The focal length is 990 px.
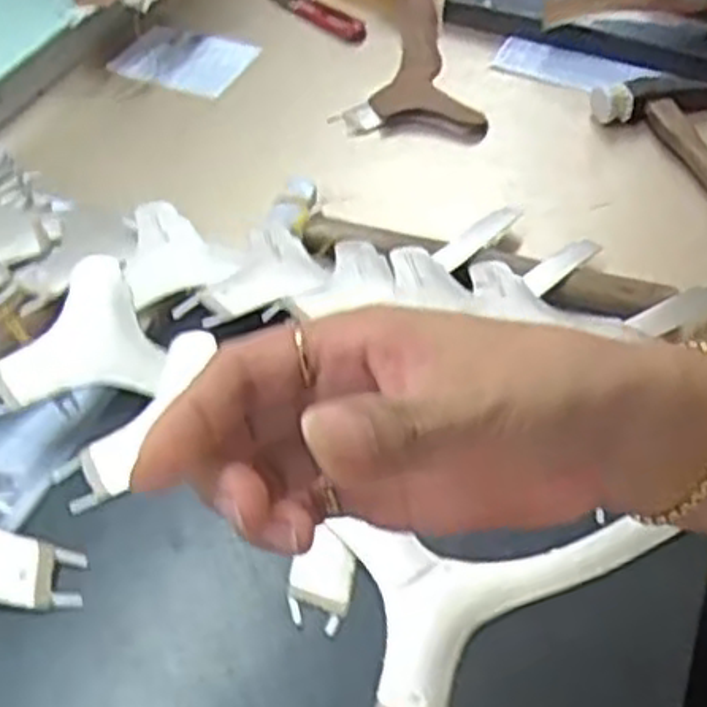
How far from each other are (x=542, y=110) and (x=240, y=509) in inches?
20.93

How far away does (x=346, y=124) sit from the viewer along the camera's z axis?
27.48 inches

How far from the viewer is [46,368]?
49.9 centimetres

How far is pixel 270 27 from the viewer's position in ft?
2.55

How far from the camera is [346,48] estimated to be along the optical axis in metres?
0.78

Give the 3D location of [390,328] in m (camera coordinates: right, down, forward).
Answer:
(0.010, -0.007, 0.272)

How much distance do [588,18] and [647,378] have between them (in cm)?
53.6

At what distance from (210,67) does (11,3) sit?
0.521 ft

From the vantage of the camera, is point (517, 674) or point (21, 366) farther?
point (21, 366)

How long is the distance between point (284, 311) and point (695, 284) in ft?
0.81

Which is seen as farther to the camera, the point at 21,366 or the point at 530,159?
the point at 530,159

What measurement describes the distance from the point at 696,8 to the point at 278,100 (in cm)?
32.5

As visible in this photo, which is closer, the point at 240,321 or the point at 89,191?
the point at 240,321

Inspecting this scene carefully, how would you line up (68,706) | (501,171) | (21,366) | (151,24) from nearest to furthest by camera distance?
(68,706), (21,366), (501,171), (151,24)

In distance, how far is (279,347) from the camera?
0.27 meters

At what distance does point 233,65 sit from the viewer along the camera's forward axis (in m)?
0.76

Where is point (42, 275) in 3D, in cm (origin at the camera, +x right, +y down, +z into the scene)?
(-16.8, -4.3, 54.1)

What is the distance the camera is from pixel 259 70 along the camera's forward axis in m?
0.75

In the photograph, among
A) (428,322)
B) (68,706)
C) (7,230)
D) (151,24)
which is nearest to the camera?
(428,322)

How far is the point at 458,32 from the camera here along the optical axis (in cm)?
77.5

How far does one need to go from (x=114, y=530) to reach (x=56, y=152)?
0.33m

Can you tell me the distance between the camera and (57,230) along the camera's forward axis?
23.13 inches

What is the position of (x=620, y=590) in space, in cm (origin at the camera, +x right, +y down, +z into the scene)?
(11.9, 10.5, 43.9)
